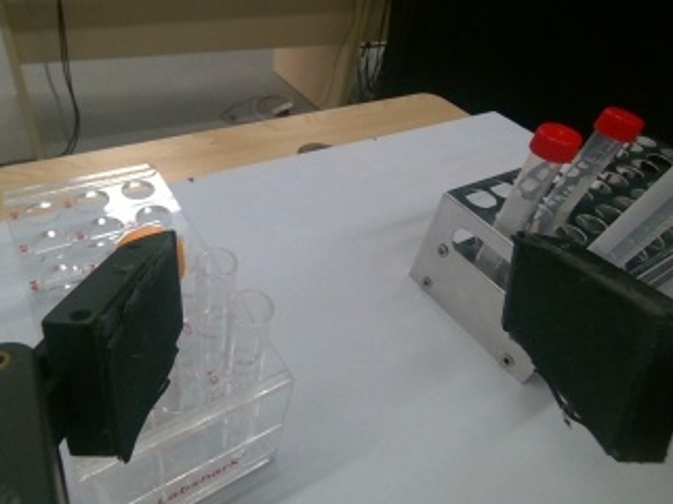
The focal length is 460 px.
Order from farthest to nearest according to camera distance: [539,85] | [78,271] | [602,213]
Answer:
[539,85] → [602,213] → [78,271]

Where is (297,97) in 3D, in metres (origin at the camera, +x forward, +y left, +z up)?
(2.130, 0.186, 0.724)

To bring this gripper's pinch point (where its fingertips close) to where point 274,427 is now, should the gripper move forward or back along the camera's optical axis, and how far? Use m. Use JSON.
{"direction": "forward", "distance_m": 0.080}

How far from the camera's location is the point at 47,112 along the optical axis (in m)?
1.63

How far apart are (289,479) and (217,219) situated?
0.635ft

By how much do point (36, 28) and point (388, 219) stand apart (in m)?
1.28

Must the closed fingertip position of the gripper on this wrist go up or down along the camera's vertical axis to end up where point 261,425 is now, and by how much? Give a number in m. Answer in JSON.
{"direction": "down", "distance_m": 0.064}

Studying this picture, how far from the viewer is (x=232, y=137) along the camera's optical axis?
0.47m

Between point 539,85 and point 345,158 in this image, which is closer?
point 345,158

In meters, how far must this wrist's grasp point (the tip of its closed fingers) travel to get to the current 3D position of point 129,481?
0.12

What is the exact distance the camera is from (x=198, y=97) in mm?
1971

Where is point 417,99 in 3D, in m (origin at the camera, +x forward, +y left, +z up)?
(0.623, -0.107, 0.204)

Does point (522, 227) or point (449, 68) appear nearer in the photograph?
point (522, 227)

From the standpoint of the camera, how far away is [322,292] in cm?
30.5

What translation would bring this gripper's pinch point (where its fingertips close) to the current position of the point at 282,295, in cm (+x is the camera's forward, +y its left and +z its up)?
(18.3, 3.5, -2.1)

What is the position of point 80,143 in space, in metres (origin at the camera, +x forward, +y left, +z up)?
(1.558, 0.917, 0.389)

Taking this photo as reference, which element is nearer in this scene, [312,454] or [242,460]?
[242,460]

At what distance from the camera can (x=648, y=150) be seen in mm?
386

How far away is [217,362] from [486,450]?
0.518 ft

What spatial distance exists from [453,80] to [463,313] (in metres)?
1.17

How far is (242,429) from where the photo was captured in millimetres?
180

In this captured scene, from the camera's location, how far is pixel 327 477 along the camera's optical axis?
0.715 feet

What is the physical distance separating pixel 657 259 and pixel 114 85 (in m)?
2.16

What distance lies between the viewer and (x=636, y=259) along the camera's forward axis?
26.7 cm

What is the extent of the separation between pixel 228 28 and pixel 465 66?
0.78 meters

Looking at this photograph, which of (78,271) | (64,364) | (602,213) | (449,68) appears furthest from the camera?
(449,68)

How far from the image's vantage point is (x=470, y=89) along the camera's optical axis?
128.0 cm
